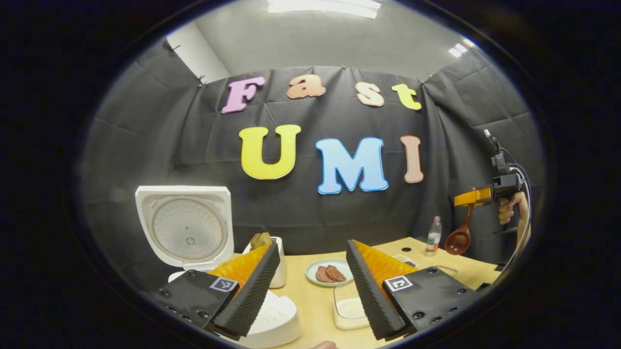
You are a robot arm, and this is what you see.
the pale plate near (313, 271) further than 50 in from cam
A) No
B) Yes
A)
The point at (194, 225) or the plastic bottle near (433, 236), farther from camera?
A) the point at (194, 225)
B) the plastic bottle near (433, 236)
B)
Looking from the camera, how much further away is the point at (385, 233) than the point at (203, 253)?
A) 34.1 in
B) 19.0 in
B)
Quick one: depth of the point at (247, 138)?
A) 45.3 in
B) 98.4 in
C) 66.8 in
D) 30.8 in
D)
The point at (241, 69) is further than the point at (213, 182) by how much?
A) 314.0 in
B) 79.4 in
C) 157.9 in
D) 40.0 in
D)
